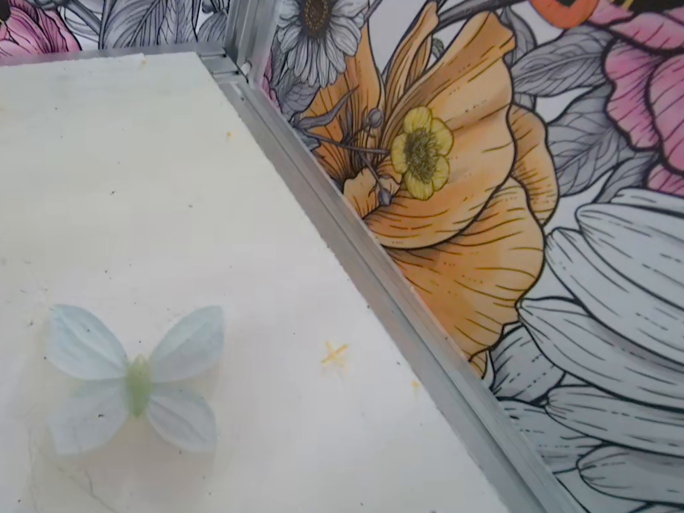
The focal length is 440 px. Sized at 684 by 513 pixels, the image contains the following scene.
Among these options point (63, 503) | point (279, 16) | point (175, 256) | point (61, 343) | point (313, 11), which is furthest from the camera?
point (279, 16)

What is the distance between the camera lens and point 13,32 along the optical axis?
1.124 ft

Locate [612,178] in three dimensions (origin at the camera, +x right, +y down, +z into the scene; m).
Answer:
(0.143, -0.038, 0.301)

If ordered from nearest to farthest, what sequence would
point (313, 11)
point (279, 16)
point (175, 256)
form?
point (175, 256), point (313, 11), point (279, 16)

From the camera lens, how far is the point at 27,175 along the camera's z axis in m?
0.27

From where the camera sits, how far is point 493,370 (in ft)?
1.25

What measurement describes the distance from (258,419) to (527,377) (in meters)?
0.21

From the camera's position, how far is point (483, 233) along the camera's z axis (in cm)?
36.2

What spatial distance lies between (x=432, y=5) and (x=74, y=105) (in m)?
0.28

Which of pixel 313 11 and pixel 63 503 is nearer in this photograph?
pixel 63 503

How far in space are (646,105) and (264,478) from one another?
0.27 m

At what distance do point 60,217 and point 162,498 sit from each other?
0.594 feet

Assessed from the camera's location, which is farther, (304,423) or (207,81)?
(207,81)

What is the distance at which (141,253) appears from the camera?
26.9 cm

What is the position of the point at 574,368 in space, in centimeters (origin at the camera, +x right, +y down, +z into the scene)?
(14.5, 7.1, 33.7)

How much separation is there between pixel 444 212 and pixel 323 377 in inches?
6.77

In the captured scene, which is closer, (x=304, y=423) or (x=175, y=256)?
(x=304, y=423)

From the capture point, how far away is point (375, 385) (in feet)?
0.94

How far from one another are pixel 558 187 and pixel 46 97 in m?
0.37

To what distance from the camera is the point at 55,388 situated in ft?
0.65

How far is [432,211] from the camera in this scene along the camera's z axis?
391 mm

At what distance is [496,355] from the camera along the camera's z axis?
37.7 centimetres

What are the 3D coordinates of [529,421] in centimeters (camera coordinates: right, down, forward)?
(13.2, 11.7, 36.8)
